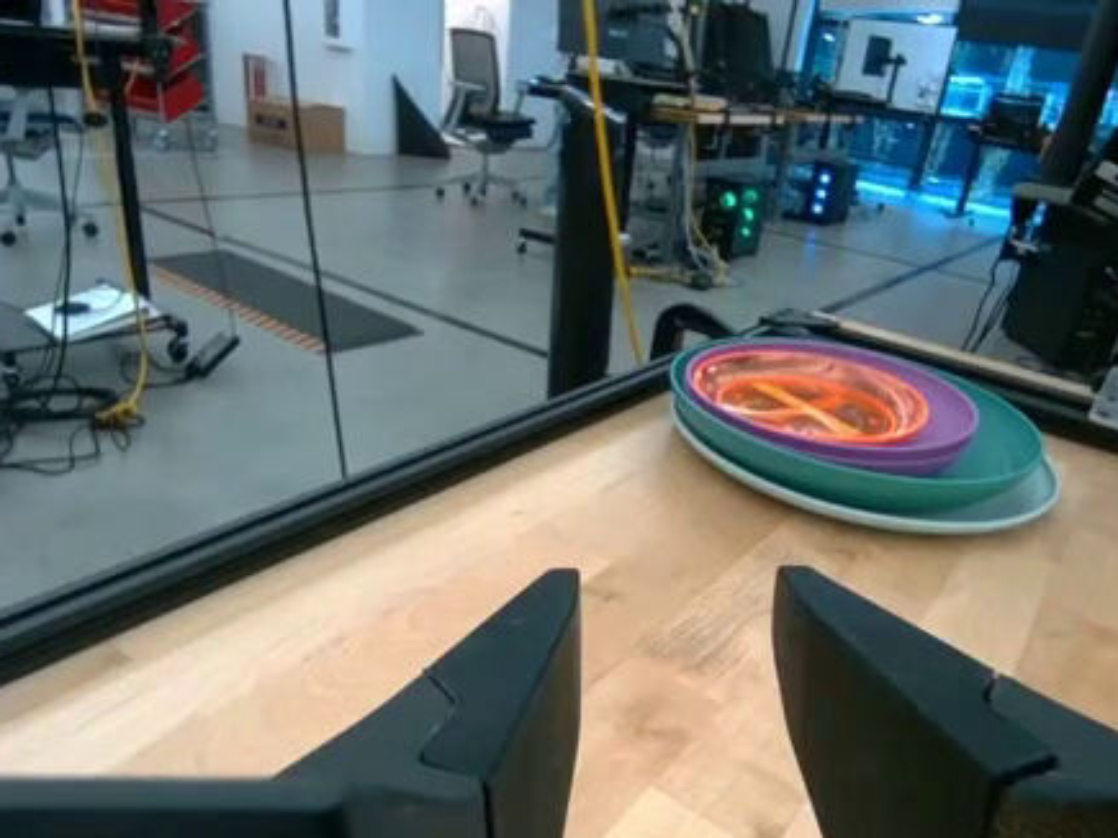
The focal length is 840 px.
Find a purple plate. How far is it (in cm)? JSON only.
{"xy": [911, 458], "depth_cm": 49.2}
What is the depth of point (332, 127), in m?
6.335
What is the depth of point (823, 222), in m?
5.584
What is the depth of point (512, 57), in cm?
571.4
